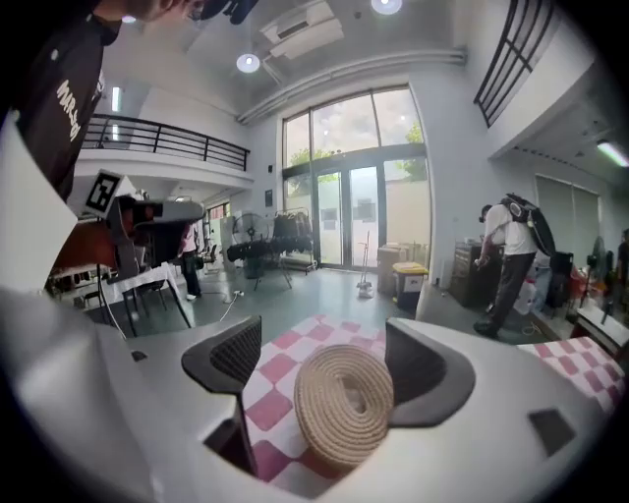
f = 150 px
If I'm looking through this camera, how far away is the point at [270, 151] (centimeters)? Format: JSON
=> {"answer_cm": 359.1}
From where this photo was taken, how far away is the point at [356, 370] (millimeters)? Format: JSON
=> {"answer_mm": 198}
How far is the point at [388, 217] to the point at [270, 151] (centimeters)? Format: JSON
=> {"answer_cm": 354.1}
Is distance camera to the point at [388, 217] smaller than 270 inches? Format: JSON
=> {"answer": true}
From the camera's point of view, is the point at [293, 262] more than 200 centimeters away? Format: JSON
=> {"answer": true}
